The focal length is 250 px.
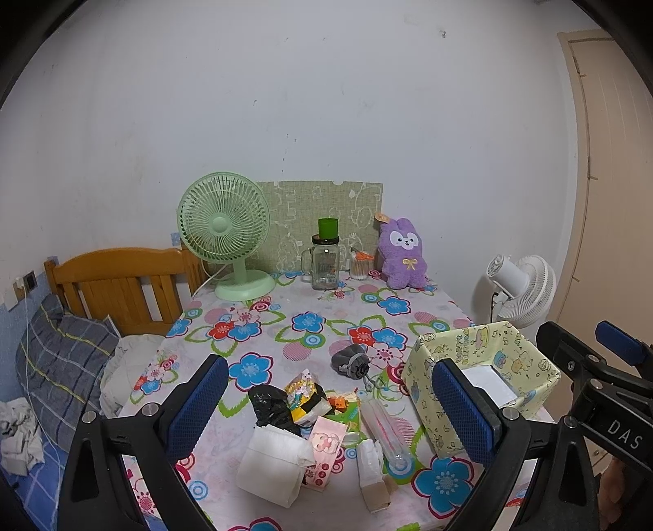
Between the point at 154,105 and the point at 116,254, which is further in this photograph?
the point at 116,254

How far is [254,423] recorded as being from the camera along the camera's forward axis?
0.995 feet

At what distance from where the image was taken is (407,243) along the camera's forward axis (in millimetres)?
696

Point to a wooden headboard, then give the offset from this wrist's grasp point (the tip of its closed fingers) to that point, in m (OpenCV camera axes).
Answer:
(118, 282), offset (-0.790, -0.047, 0.569)

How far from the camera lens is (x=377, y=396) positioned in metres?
0.358

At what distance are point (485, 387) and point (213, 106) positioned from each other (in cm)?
95.3

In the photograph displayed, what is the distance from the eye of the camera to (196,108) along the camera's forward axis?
54.0cm

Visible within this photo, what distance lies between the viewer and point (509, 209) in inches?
30.37

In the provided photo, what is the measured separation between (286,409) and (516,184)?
106.3 centimetres

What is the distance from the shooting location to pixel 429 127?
63.7 cm

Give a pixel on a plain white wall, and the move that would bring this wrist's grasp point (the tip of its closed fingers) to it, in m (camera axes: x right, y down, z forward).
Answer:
[327, 102], offset (-0.006, -0.565, 0.459)

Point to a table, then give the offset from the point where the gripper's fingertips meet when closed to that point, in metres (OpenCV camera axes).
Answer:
(327, 327), offset (-0.004, 0.053, 0.394)

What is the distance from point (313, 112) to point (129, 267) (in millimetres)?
795

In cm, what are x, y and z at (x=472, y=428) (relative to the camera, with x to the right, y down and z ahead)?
(5.0, 5.0, 6.7)

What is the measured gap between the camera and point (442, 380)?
9.7 cm

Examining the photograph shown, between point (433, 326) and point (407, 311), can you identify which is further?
point (407, 311)

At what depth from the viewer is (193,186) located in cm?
45.4

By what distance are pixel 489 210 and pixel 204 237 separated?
3.058 feet

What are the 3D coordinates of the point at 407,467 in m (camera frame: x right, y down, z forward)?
(0.097, 0.225, 0.242)

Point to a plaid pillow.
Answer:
(61,360)
